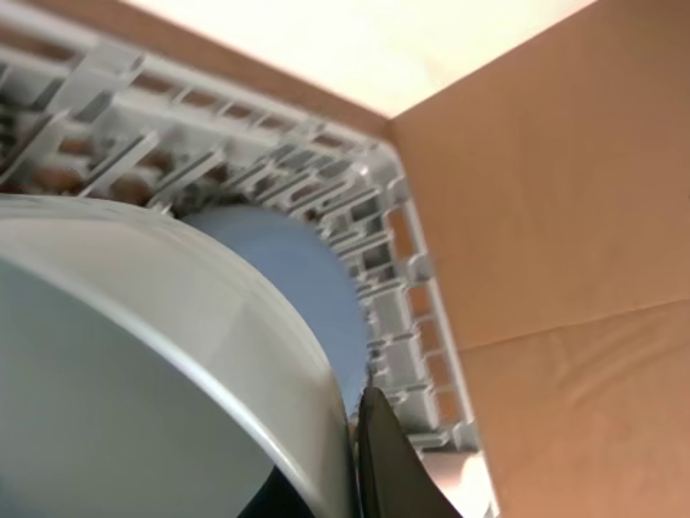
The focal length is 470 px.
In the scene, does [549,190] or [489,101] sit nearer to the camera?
[549,190]

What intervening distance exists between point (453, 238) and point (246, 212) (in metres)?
0.482

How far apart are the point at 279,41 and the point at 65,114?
0.995 ft

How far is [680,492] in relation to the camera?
0.565 meters

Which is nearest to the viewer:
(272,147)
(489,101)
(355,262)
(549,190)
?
(272,147)

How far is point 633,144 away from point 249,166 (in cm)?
48.9

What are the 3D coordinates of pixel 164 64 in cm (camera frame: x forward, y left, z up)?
(32.2, 12.5, 13.5)

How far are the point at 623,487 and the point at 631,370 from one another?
15.5 cm

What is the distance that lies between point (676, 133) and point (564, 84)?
158 millimetres

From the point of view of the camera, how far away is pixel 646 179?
0.585 meters

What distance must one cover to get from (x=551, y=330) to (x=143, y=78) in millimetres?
593

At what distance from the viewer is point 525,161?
0.679 metres

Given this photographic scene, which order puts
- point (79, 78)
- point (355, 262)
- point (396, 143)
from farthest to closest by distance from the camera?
point (396, 143)
point (355, 262)
point (79, 78)

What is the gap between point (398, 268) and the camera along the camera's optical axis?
544 mm

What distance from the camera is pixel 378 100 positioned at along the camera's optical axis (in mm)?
748

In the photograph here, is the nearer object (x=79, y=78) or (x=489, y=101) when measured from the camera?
(x=79, y=78)

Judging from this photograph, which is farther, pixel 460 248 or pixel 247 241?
pixel 460 248

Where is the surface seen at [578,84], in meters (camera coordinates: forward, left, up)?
(0.633, -0.322, 0.241)

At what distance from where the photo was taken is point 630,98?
59.5 centimetres

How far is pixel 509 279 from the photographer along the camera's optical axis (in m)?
0.694

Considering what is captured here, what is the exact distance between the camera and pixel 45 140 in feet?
1.020

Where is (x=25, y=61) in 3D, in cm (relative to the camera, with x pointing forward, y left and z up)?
(28.2, 19.4, 12.0)

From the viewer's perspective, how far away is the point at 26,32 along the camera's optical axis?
0.267 m
